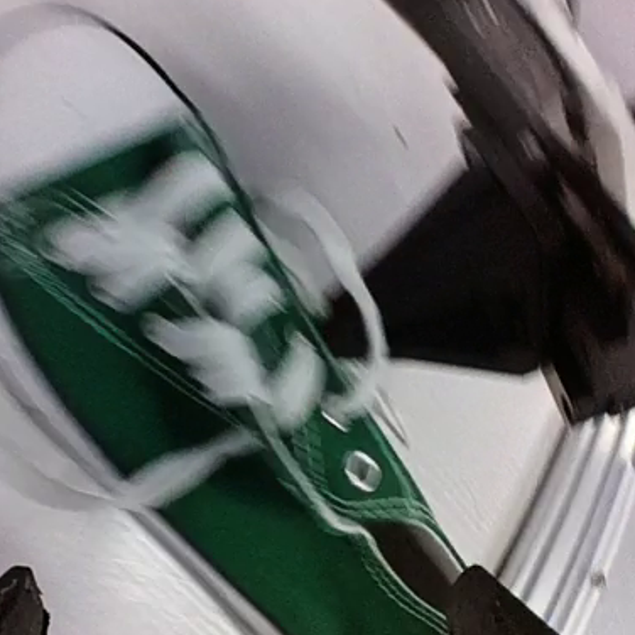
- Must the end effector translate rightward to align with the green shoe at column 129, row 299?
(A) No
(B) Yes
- A
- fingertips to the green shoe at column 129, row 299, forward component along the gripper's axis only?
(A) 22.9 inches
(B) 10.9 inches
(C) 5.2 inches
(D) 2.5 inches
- D
